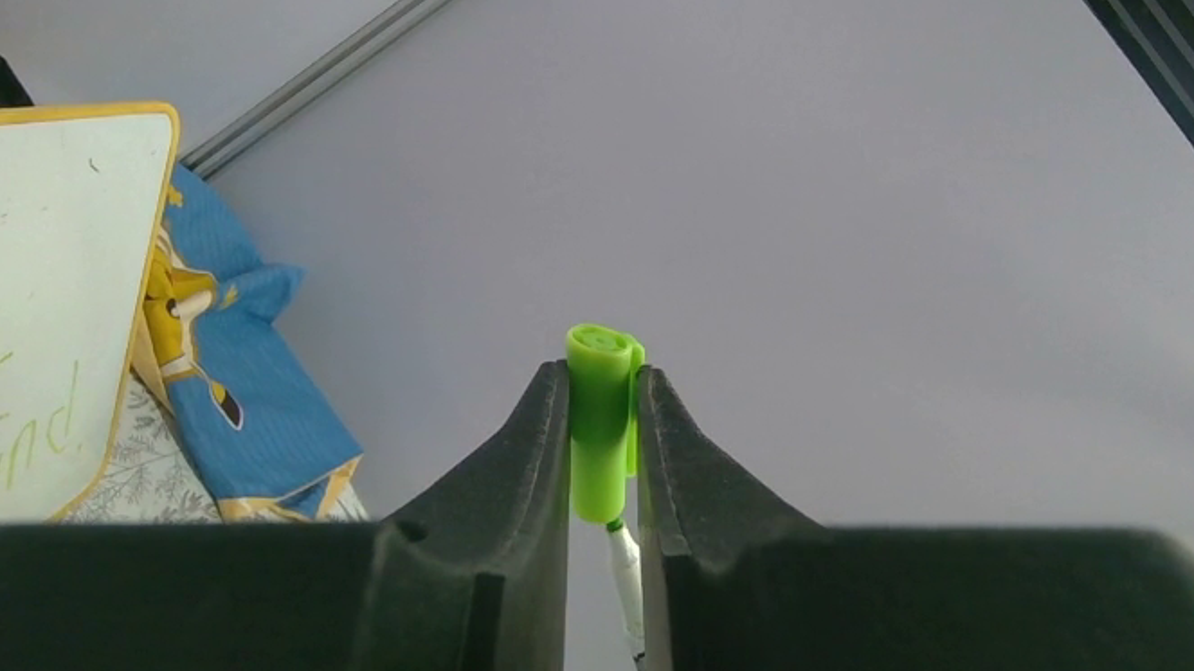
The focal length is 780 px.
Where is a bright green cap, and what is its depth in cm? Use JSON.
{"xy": [602, 349], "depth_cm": 14.2}
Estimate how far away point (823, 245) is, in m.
0.838
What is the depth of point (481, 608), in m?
0.047
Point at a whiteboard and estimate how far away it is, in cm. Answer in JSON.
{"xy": [8, 209], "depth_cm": 35.5}
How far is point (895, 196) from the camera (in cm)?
82.5
